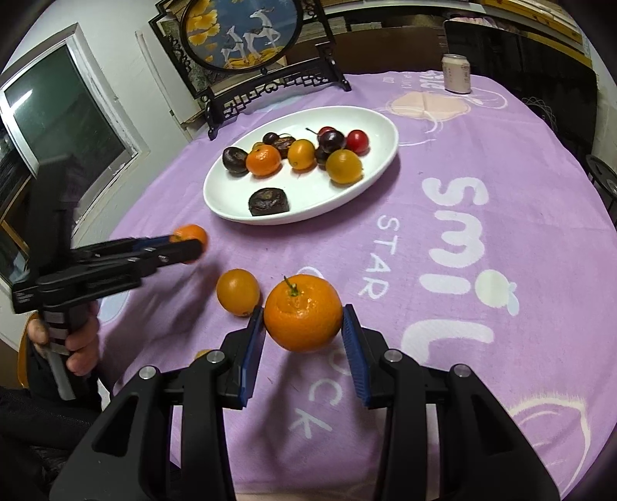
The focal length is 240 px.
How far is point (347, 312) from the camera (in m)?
0.112
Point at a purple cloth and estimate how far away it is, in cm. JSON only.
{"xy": [482, 231], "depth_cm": 16.3}
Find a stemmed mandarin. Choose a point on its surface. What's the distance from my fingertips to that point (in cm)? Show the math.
Where the fingertips would meet: at (307, 317), depth ~ 12.9 cm
Stemmed mandarin: at (303, 312), depth ~ 10.5 cm
Ahead = object depth - fingertip depth = 10.5 - 12.9 = -2.4 cm
Right of the fingertips ~ -0.2 cm
Down from the fingertips ~ -0.9 cm
Straight-line distance = sqrt(ahead**2 + right**2 + down**2) = sqrt((-2.4)**2 + (-0.2)**2 + (-0.9)**2) = 2.6 cm
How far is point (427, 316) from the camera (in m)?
0.143
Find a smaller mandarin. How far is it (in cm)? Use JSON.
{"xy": [192, 233], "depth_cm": 19.4}
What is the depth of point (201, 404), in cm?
5.4
